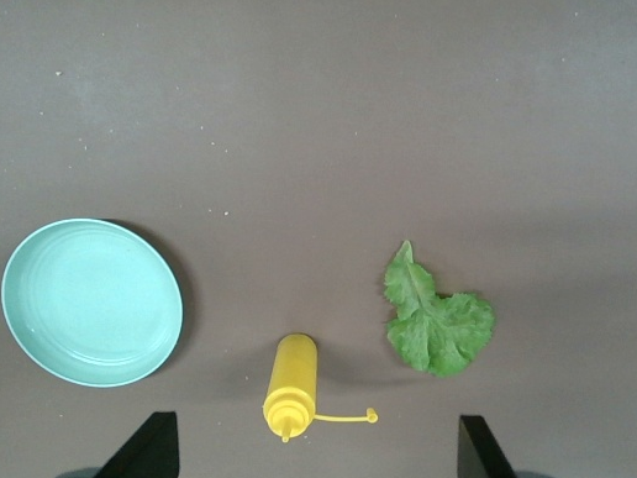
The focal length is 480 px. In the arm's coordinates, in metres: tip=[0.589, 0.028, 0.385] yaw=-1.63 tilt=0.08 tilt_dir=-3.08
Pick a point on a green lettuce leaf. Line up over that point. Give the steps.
Green lettuce leaf: pixel (436, 320)
Going straight down, the gripper lands at: (338, 236)
Offset right in the picture ≈ 0.111 m
Offset up in the picture ≈ -0.099 m
Picture right, in the arm's axes = (cos(yaw), sin(yaw)) = (cos(-1.63), sin(-1.63)) = (-0.059, -0.998)
Picture up, in the arm's axes = (-sin(yaw), cos(yaw)) = (0.998, -0.059)
Move = offset right * picture right + offset up * picture up = 0.111 * (-0.059, -0.998) + (-0.099) * (0.998, -0.059) = (-0.105, -0.105) m
Goal = tip + move = (0.589, 0.028) + (-0.105, -0.105) = (0.484, -0.077) m
Distance to move = sqrt((-0.105)^2 + (-0.105)^2) = 0.148 m
Lined up already (within 0.02 m)? 0.148 >= 0.02, so no
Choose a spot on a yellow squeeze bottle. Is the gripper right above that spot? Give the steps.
Yellow squeeze bottle: pixel (291, 384)
Going straight down, the gripper lands at: (338, 236)
Offset right in the picture ≈ -0.045 m
Offset up in the picture ≈ -0.122 m
Picture right, in the arm's axes = (cos(yaw), sin(yaw)) = (cos(-1.63), sin(-1.63)) = (-0.059, -0.998)
Picture up, in the arm's axes = (-sin(yaw), cos(yaw)) = (0.998, -0.059)
Move = offset right * picture right + offset up * picture up = -0.045 * (-0.059, -0.998) + (-0.122) * (0.998, -0.059) = (-0.119, 0.052) m
Goal = tip + move = (0.589, 0.028) + (-0.119, 0.052) = (0.470, 0.080) m
Distance to move = sqrt((-0.119)^2 + 0.052^2) = 0.130 m
Lined up (within 0.02 m)? 0.130 >= 0.02, so no
